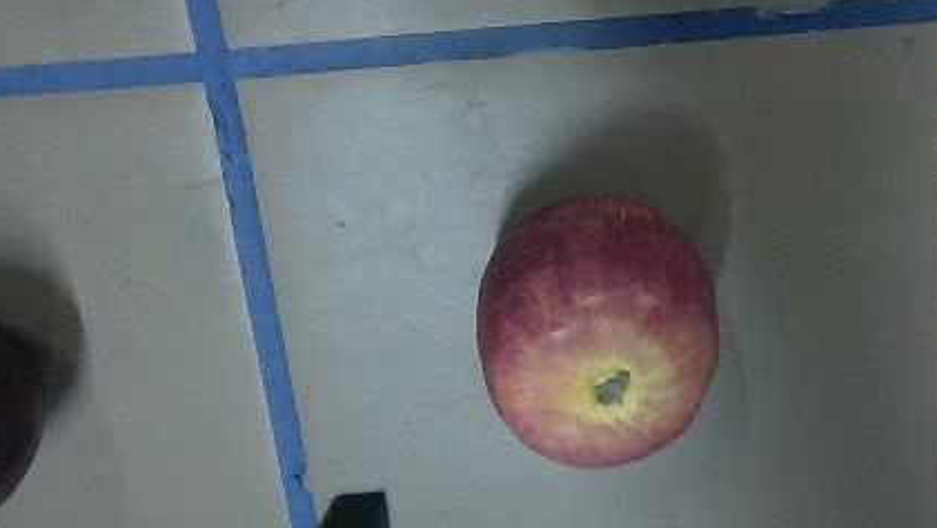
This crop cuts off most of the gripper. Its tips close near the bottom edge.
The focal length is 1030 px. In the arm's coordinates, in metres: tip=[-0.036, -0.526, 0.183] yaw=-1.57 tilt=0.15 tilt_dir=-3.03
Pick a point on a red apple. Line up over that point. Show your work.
Red apple: at (599, 346)
Where the gripper would land: (647, 165)
Gap right in the image ≈ -0.017 m
Gap up in the image ≈ -0.033 m
Image right, in the arm's axes = (cos(yaw), sin(yaw)) = (cos(-1.57), sin(-1.57)) = (0.001, -1.000)
Image up, in the arm's axes = (-sin(yaw), cos(yaw)) = (1.000, 0.001)
Move = gap right × image right + gap up × image up = -0.017 × (0.001, -1.000) + (-0.033) × (1.000, 0.001) = (-0.033, 0.017) m
New position = tip + move = (-0.036, -0.526) + (-0.033, 0.017) = (-0.069, -0.509) m
Length of the move = √((-0.033)² + 0.017²) = 0.037 m
Lined up to begin with (within 0.02 m)? 0.037 ≥ 0.02, so no
